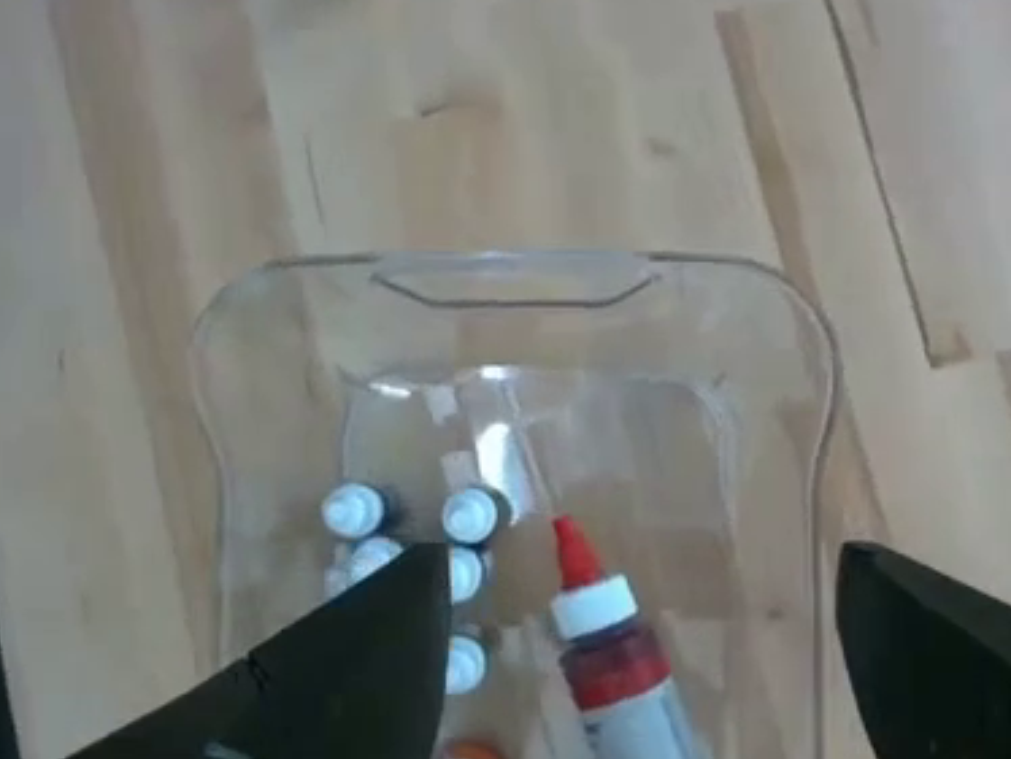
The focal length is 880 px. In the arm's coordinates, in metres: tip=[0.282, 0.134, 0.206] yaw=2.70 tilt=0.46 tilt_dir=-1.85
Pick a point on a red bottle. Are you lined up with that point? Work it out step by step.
Red bottle: at (617, 671)
Where the gripper would land: (657, 547)
Gap right in the image: about -0.012 m
Gap up in the image: about -0.039 m
Image right, in the arm's axes = (cos(yaw), sin(yaw)) = (cos(2.70), sin(2.70)) = (-0.904, 0.427)
Image up, in the arm's axes = (-sin(yaw), cos(yaw)) = (-0.427, -0.904)
Move = gap right * image right + gap up * image up = -0.012 * (-0.904, 0.427) + (-0.039) * (-0.427, -0.904) = (0.028, 0.030) m
Target = tip + move = (0.282, 0.134) + (0.028, 0.030) = (0.310, 0.164) m
Length of the move = sqrt(0.028^2 + 0.030^2) = 0.041 m
Lined up (within 0.02 m)? 0.041 >= 0.02, so no
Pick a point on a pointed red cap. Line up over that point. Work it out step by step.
Pointed red cap: at (579, 568)
Where the gripper would land: (657, 547)
Gap right in the image: about -0.026 m
Gap up in the image: about -0.007 m
Image right, in the arm's axes = (cos(yaw), sin(yaw)) = (cos(2.70), sin(2.70)) = (-0.904, 0.427)
Image up, in the arm's axes = (-sin(yaw), cos(yaw)) = (-0.427, -0.904)
Move = gap right * image right + gap up * image up = -0.026 * (-0.904, 0.427) + (-0.007) * (-0.427, -0.904) = (0.026, -0.005) m
Target = tip + move = (0.282, 0.134) + (0.026, -0.005) = (0.308, 0.129) m
Length of the move = sqrt(0.026^2 + (-0.005)^2) = 0.026 m
Lined up already (within 0.02 m)? 0.026 >= 0.02, so no
